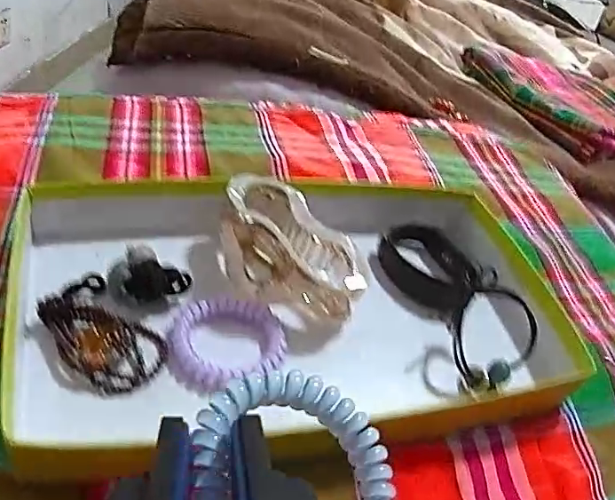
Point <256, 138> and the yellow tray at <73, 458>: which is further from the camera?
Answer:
point <256, 138>
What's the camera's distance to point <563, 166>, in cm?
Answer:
60.2 cm
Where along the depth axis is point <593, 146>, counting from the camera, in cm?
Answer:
68.8 cm
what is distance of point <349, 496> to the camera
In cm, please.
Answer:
20.3 cm
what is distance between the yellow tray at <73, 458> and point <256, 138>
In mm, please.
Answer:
271 mm
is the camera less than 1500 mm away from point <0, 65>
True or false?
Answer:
true
